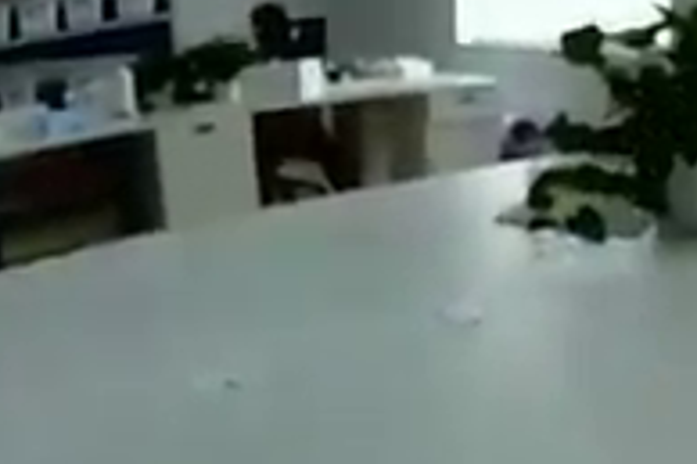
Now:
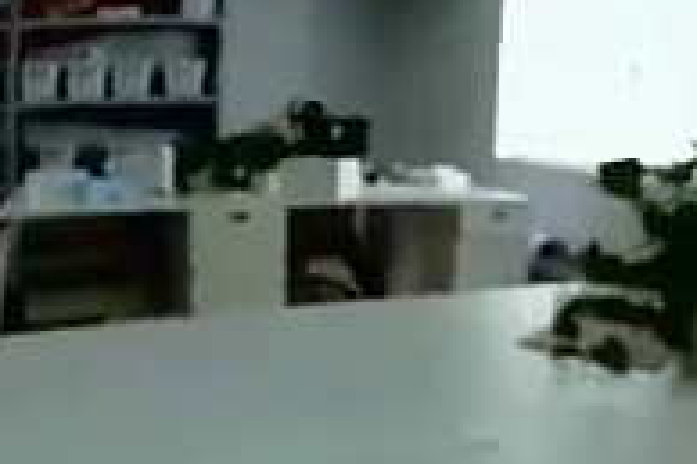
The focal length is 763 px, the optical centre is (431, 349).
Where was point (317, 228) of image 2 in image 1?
[284, 130]
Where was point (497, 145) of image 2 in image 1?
[458, 30]
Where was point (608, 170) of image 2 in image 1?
[569, 40]
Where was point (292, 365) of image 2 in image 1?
[268, 269]
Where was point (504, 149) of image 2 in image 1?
[466, 33]
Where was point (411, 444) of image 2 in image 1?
[391, 333]
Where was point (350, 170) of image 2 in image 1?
[312, 70]
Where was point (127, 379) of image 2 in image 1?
[103, 304]
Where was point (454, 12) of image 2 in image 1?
out of view
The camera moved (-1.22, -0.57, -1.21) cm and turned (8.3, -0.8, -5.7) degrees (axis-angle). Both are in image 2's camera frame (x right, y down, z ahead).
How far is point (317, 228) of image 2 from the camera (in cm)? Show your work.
Same point in image 1: (284, 130)
Lens distortion: too large to triangulate
Depth ≈ 421.5 cm
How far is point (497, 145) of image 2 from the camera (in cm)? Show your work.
Same point in image 1: (458, 30)
Lens distortion: too large to triangulate
Depth ≈ 480.1 cm
